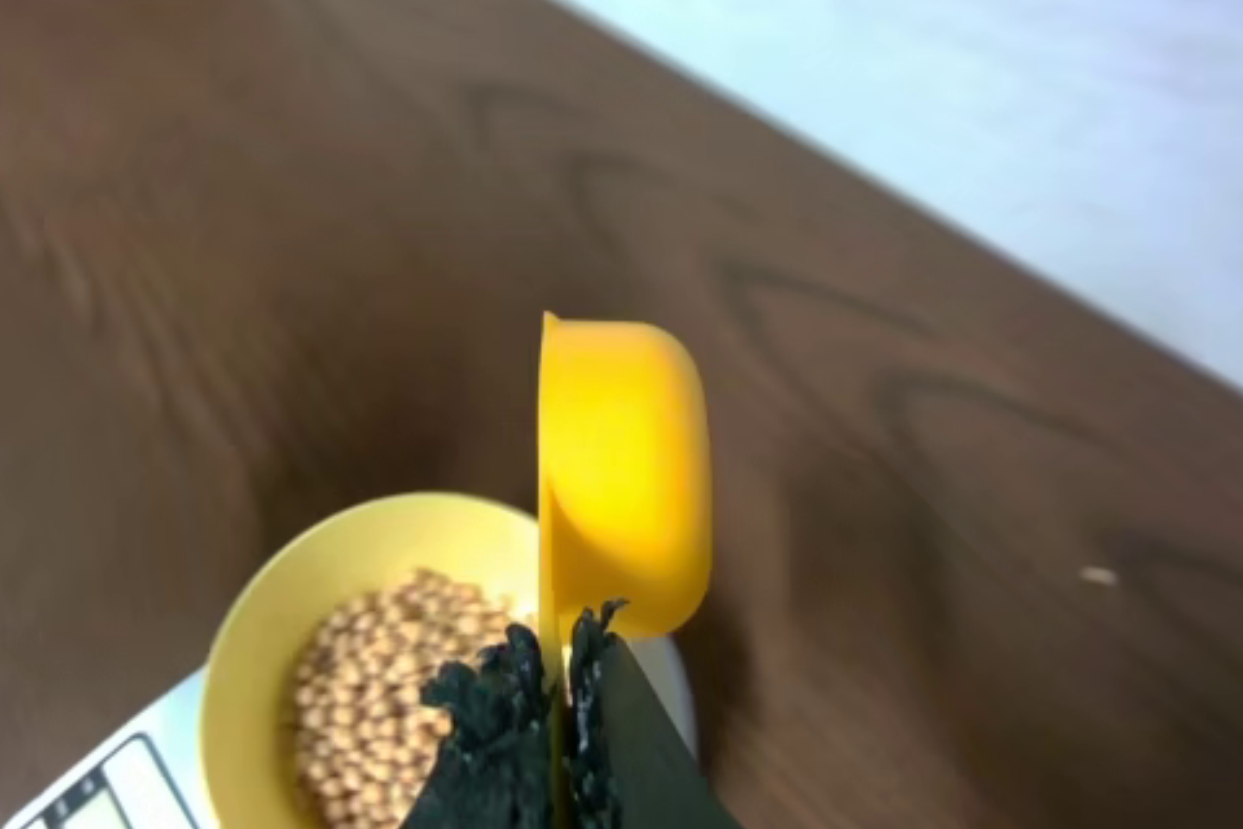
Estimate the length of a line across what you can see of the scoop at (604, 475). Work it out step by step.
Physical size ≈ 3.0 cm
Endpoints: (539, 475), (710, 475)
Size in the image = 710 - 539 = 171 px
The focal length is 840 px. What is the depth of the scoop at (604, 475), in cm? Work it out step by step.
Depth = focal length * physical size / size in the image = 840 * 3.0 / 171 = 14.7 cm
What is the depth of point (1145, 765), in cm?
28.6
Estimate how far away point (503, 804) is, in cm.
6.6
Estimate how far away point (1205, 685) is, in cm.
29.9
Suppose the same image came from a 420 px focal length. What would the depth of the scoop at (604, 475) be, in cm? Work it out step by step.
Depth = focal length * physical size / size in the image = 420 * 3.0 / 171 = 7.4 cm
